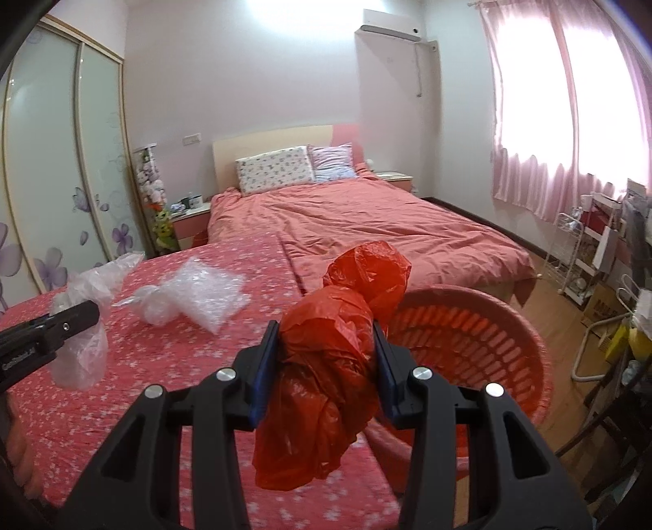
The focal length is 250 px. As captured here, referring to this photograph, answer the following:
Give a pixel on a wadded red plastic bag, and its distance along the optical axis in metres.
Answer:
(330, 358), 0.088 metres

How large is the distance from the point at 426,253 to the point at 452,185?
2.27m

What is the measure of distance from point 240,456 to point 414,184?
3203 millimetres

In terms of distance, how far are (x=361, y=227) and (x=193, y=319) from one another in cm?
105.3

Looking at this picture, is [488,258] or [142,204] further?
[142,204]

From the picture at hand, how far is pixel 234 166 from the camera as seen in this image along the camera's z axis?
208.2cm

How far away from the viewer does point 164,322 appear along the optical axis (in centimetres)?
28.5

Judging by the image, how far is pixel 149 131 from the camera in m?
1.70

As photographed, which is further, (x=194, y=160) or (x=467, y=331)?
(x=194, y=160)

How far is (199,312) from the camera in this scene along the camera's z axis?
0.29 m

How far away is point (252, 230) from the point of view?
1331mm

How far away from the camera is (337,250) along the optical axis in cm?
103.2

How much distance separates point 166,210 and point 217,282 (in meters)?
2.17

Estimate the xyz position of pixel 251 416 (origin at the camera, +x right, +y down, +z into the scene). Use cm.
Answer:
(-2.1, 4.4, 6.1)

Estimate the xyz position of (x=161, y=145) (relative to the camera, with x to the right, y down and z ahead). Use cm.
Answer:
(-156.6, -115.9, 181.4)

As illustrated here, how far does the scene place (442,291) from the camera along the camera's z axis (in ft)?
1.15

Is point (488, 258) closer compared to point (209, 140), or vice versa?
point (488, 258)

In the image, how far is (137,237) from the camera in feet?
6.15
